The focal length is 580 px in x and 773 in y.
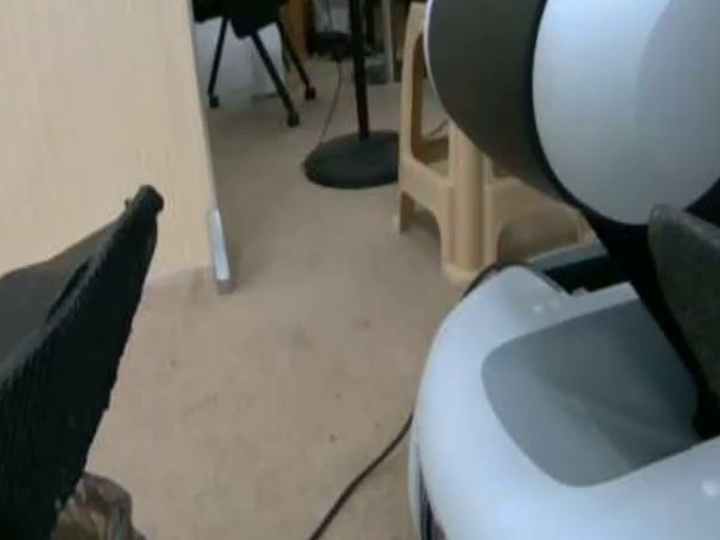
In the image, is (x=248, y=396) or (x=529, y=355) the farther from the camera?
(x=248, y=396)

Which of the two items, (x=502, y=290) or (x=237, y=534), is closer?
(x=502, y=290)

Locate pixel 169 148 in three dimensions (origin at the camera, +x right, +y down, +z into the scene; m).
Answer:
(-0.422, -0.204, 1.269)

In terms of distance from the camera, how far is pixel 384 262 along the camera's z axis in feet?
4.277

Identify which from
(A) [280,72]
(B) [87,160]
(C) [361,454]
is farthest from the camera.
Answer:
(A) [280,72]

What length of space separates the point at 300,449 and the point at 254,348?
26.3 centimetres

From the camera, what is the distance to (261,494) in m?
0.787

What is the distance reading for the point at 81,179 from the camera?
1.237 m

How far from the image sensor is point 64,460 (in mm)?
89

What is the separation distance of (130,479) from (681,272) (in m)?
0.859

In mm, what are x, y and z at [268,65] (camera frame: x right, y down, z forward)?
(-394, -662, 2446)

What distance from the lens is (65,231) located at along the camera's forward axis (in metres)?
1.256

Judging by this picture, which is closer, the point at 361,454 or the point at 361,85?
the point at 361,454

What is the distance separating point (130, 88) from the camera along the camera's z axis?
1218 mm

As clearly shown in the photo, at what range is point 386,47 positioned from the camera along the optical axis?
10.046 ft

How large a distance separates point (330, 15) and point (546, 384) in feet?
10.460

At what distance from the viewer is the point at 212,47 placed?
286.2 cm

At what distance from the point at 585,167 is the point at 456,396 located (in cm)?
26.6

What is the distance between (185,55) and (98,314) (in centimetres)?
123.7

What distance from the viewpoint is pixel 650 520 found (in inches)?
14.98

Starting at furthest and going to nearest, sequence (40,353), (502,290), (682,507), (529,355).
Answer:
(502,290) > (529,355) > (682,507) > (40,353)

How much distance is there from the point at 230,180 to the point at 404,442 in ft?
3.979

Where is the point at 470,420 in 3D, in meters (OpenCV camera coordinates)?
(0.097, 0.098, 0.504)
